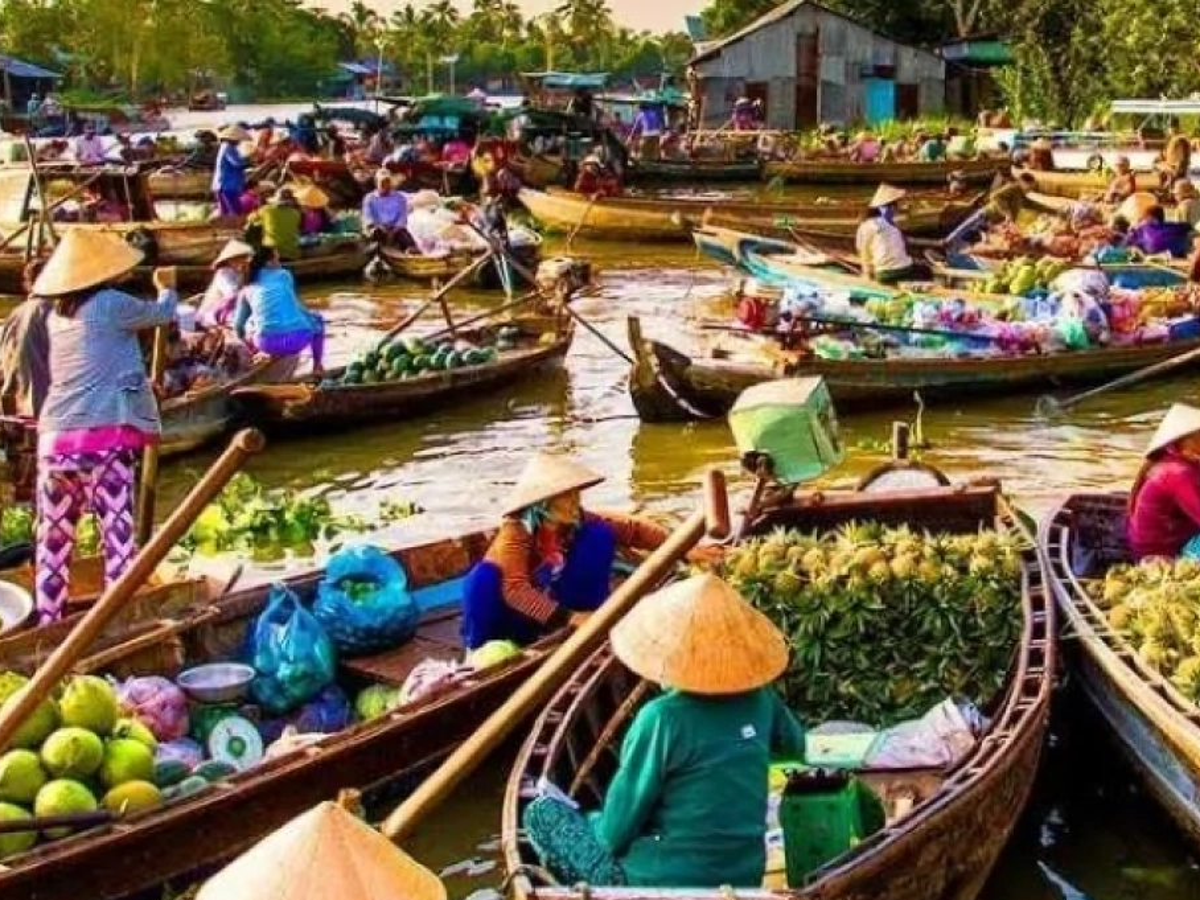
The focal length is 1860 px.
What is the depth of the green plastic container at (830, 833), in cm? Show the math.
Opposite edges: (801, 770), (801, 886)
Real span ≈ 31.4 cm
Apparent span = 886 - 770 = 116 px
Depth = focal length · real span / apparent span = 1860 · 31.4 / 116 = 503.5 cm
